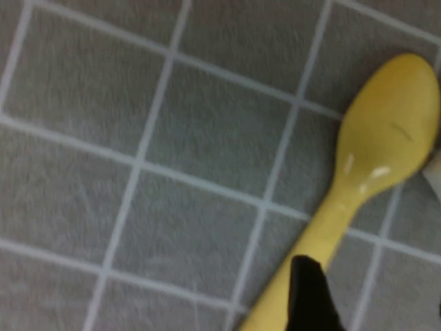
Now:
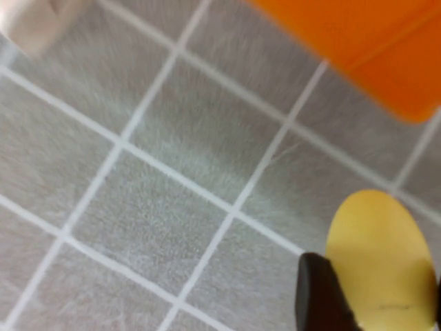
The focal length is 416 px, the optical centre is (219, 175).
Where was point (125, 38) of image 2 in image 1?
out of view
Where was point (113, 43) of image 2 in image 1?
out of view
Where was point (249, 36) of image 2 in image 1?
out of view
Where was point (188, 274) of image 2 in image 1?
[142, 137]
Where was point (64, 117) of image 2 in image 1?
out of view
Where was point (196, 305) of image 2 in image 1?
[158, 167]
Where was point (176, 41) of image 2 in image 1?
out of view
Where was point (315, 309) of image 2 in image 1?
on the gripper
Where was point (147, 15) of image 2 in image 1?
out of view
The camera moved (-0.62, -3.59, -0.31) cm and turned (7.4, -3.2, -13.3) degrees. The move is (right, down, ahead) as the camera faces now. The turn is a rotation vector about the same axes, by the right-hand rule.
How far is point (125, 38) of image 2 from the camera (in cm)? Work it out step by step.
In image 1: out of view, so can't triangulate
Estimated depth ≈ 15.1 cm
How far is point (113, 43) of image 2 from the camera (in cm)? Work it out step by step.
In image 1: out of view, so can't triangulate
Estimated depth ≈ 15.0 cm
